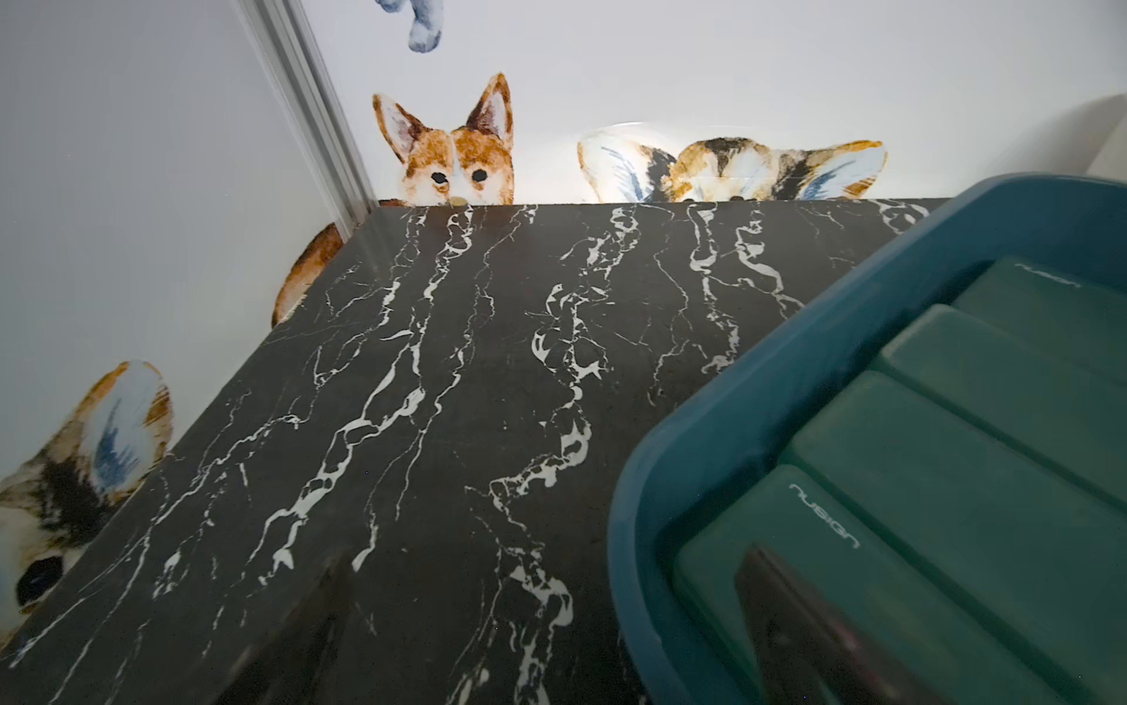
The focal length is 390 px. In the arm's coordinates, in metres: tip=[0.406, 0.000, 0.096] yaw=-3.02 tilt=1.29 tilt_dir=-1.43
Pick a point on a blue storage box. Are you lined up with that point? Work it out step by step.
Blue storage box: at (734, 427)
Spot straight below the gripper: (568, 654)
Offset right in the image ≈ 0.071 m
Offset up in the image ≈ 0.059 m
Image right, in the arm's axes = (cos(yaw), sin(yaw)) = (cos(-3.02), sin(-3.02)) = (-0.993, -0.121)
Image up, in the arm's axes = (-sin(yaw), cos(yaw)) = (0.121, -0.993)
Move = offset right × image right + offset up × image up = 0.071 × (-0.993, -0.121) + 0.059 × (0.121, -0.993) = (-0.063, -0.067) m
New position = tip + move = (0.406, 0.000) + (-0.063, -0.067) = (0.343, -0.067) m
Distance to move = √((-0.063)² + (-0.067)²) = 0.092 m
Lined up (within 0.02 m)? 0.092 ≥ 0.02, so no
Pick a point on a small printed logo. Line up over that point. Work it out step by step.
Small printed logo: at (839, 530)
Spot straight below the gripper: (568, 654)
Offset right in the image ≈ 0.104 m
Offset up in the image ≈ 0.028 m
Image right, in the arm's axes = (cos(yaw), sin(yaw)) = (cos(-3.02), sin(-3.02)) = (-0.993, -0.121)
Image up, in the arm's axes = (-sin(yaw), cos(yaw)) = (0.121, -0.993)
Move = offset right × image right + offset up × image up = 0.104 × (-0.993, -0.121) + 0.028 × (0.121, -0.993) = (-0.100, -0.040) m
New position = tip + move = (0.406, 0.000) + (-0.100, -0.040) = (0.306, -0.040) m
Distance to move = √((-0.100)² + (-0.040)²) = 0.108 m
Lined up before the move (within 0.02 m)? 0.108 ≥ 0.02, so no
